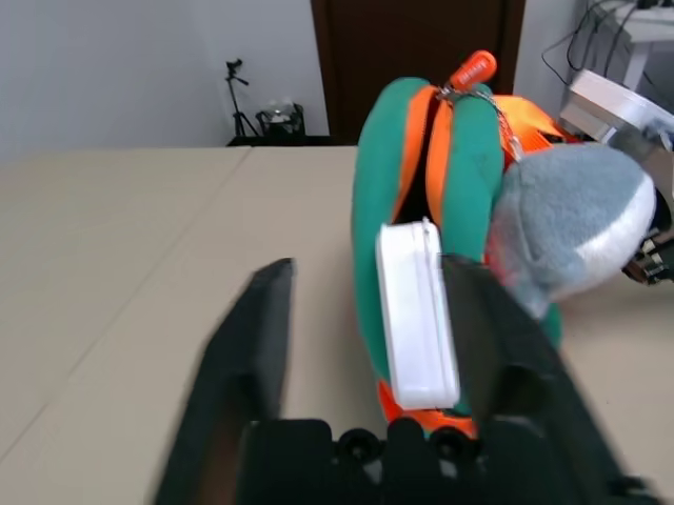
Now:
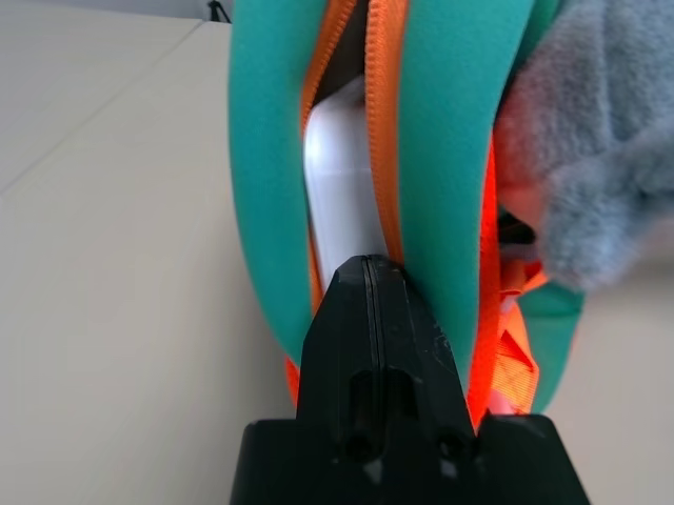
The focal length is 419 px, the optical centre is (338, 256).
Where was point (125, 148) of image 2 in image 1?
[213, 255]
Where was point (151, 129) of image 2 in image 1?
[228, 239]
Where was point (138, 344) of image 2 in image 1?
hidden
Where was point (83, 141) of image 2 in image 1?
[181, 253]
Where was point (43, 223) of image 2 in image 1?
[167, 318]
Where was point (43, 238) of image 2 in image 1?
[169, 328]
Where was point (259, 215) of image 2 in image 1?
[365, 300]
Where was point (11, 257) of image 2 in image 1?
[150, 344]
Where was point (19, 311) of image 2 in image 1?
[165, 382]
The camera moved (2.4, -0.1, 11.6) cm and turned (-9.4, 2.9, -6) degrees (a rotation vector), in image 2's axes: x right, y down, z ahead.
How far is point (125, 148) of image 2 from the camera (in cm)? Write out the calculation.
In image 1: (213, 255)
Lens distortion: small
Corrected for the turn = (213, 255) rotated by (9.4, -2.9, 6) degrees = (192, 170)
Shift in x = 192 - 125 = 67 px
Pixels from centre = 192 - 338 = -146 px
Depth = (focal length * move right - pixels from centre * move ahead) / shift = (419 * 2.4 - (-146) * 11.6) / 67 = (1005.6 - (-1693.6)) / 67 = 2699.2 / 67 = 40.3 cm
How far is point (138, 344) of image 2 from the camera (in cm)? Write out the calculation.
In image 1: hidden, so can't triangulate
Depth: about 26.3 cm
